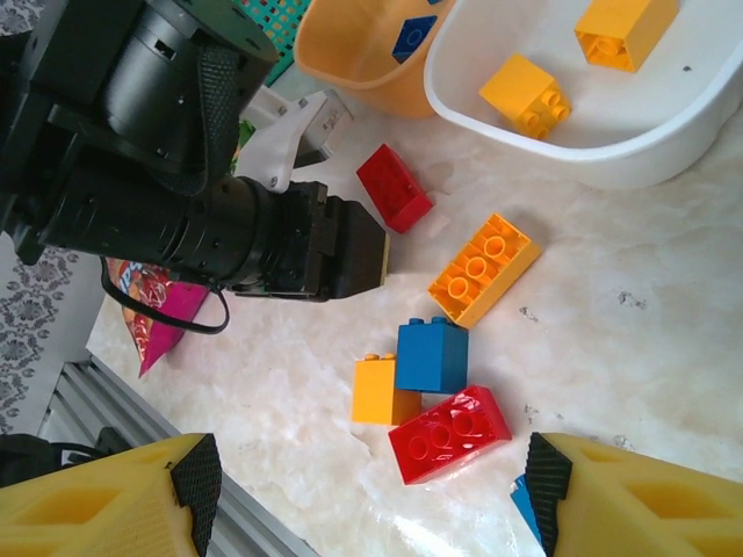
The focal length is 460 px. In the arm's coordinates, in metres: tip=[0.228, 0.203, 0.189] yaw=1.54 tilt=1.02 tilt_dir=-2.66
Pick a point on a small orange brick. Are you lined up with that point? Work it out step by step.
Small orange brick: at (377, 392)
Going straight down, the gripper lands at: (601, 461)
Error right in the image ≈ -0.112 m
Error up in the image ≈ 0.041 m
Image right, in the arm's axes = (cos(yaw), sin(yaw)) = (cos(1.54), sin(1.54)) = (0.031, 1.000)
Image up, in the arm's axes = (-sin(yaw), cos(yaw)) = (-1.000, 0.031)
Move = error right · image right + error up · image up = -0.112 · (0.031, 1.000) + 0.041 · (-1.000, 0.031) = (-0.044, -0.111) m
New position = tip + move = (0.228, 0.203) + (-0.044, -0.111) = (0.184, 0.092) m
Length of the move = √((-0.044)² + (-0.111)²) = 0.119 m
Lined up (within 0.02 m)? 0.119 ≥ 0.02, so no
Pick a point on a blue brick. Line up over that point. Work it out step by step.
Blue brick: at (432, 355)
Going straight down, the gripper lands at: (601, 461)
Error right in the image ≈ -0.072 m
Error up in the image ≈ 0.058 m
Image right, in the arm's axes = (cos(yaw), sin(yaw)) = (cos(1.54), sin(1.54)) = (0.031, 1.000)
Image up, in the arm's axes = (-sin(yaw), cos(yaw)) = (-1.000, 0.031)
Move = error right · image right + error up · image up = -0.072 · (0.031, 1.000) + 0.058 · (-1.000, 0.031) = (-0.060, -0.070) m
New position = tip + move = (0.228, 0.203) + (-0.060, -0.070) = (0.168, 0.133) m
Length of the move = √((-0.060)² + (-0.070)²) = 0.092 m
Already lined up (within 0.02 m)? 0.092 ≥ 0.02, so no
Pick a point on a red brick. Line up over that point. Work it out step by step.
Red brick: at (449, 433)
Going straight down, the gripper lands at: (601, 461)
Error right in the image ≈ -0.070 m
Error up in the image ≈ 0.016 m
Image right, in the arm's axes = (cos(yaw), sin(yaw)) = (cos(1.54), sin(1.54)) = (0.031, 1.000)
Image up, in the arm's axes = (-sin(yaw), cos(yaw)) = (-1.000, 0.031)
Move = error right · image right + error up · image up = -0.070 · (0.031, 1.000) + 0.016 · (-1.000, 0.031) = (-0.018, -0.070) m
New position = tip + move = (0.228, 0.203) + (-0.018, -0.070) = (0.210, 0.133) m
Length of the move = √((-0.018)² + (-0.070)²) = 0.072 m
Already lined up (within 0.02 m)? 0.072 ≥ 0.02, so no
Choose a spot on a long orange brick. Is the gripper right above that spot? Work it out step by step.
Long orange brick: at (484, 269)
Going straight down, the gripper lands at: (601, 461)
Error right in the image ≈ -0.039 m
Error up in the image ≈ 0.105 m
Image right, in the arm's axes = (cos(yaw), sin(yaw)) = (cos(1.54), sin(1.54)) = (0.031, 1.000)
Image up, in the arm's axes = (-sin(yaw), cos(yaw)) = (-1.000, 0.031)
Move = error right · image right + error up · image up = -0.039 · (0.031, 1.000) + 0.105 · (-1.000, 0.031) = (-0.106, -0.036) m
New position = tip + move = (0.228, 0.203) + (-0.106, -0.036) = (0.122, 0.167) m
Length of the move = √((-0.106)² + (-0.036)²) = 0.112 m
Lined up (within 0.02 m)? 0.112 ≥ 0.02, so no
